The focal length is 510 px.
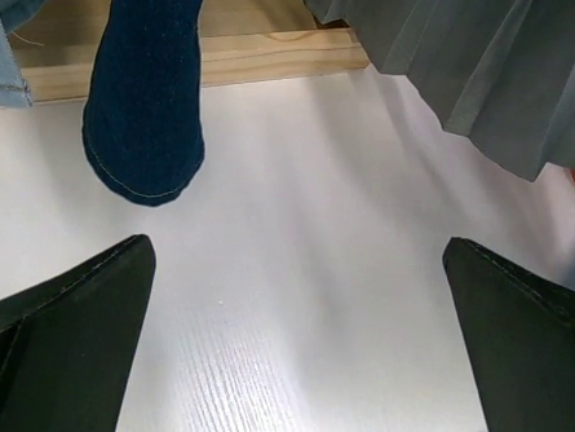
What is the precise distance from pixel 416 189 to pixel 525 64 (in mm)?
189

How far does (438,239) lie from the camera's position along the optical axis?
1.559 ft

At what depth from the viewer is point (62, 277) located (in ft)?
0.37

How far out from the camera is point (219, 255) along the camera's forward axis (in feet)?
1.33

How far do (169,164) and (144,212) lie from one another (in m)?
0.14

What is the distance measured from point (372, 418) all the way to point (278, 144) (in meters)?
0.24

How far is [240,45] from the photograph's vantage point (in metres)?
0.41

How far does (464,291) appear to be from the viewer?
136mm

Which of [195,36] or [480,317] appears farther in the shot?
[195,36]

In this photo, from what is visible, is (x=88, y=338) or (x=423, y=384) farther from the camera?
(x=423, y=384)

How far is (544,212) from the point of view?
20.79 inches

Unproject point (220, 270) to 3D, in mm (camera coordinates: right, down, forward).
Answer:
(-52, 43, 402)

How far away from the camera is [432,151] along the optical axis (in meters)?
0.51

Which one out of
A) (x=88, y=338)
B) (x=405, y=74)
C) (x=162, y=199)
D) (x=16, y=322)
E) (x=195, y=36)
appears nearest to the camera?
(x=16, y=322)

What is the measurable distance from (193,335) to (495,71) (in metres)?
0.29

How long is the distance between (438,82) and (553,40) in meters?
0.10

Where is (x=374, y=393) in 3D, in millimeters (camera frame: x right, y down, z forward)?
(70, 143, 410)

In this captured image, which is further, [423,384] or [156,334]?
[423,384]

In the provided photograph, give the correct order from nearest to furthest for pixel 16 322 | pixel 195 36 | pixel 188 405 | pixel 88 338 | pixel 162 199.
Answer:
1. pixel 16 322
2. pixel 88 338
3. pixel 195 36
4. pixel 162 199
5. pixel 188 405

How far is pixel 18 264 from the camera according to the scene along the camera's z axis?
1.179 ft

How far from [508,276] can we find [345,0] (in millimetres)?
362

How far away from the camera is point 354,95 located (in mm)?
498

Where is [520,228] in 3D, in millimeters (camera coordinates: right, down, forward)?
(241, 13, 511)
